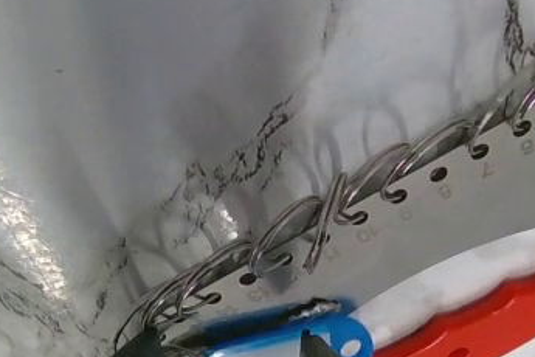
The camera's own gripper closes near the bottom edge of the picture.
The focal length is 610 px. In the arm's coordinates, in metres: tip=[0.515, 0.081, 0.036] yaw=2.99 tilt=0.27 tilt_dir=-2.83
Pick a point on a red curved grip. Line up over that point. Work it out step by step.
Red curved grip: at (465, 339)
Where the gripper would land: (221, 319)
Offset right in the image ~ 0.073 m
Offset up in the image ~ -0.024 m
Image right, in the arm's axes = (cos(yaw), sin(yaw)) = (cos(2.99), sin(2.99)) = (-0.989, 0.151)
Image up, in the arm's axes = (-sin(yaw), cos(yaw)) = (-0.151, -0.989)
Move = offset right * image right + offset up * image up = 0.073 * (-0.989, 0.151) + (-0.024) * (-0.151, -0.989) = (-0.069, 0.035) m
New position = tip + move = (0.515, 0.081) + (-0.069, 0.035) = (0.446, 0.116) m
Distance to move = sqrt((-0.069)**2 + 0.035**2) = 0.077 m
Lined up already (within 0.02 m)? 0.077 >= 0.02, so no
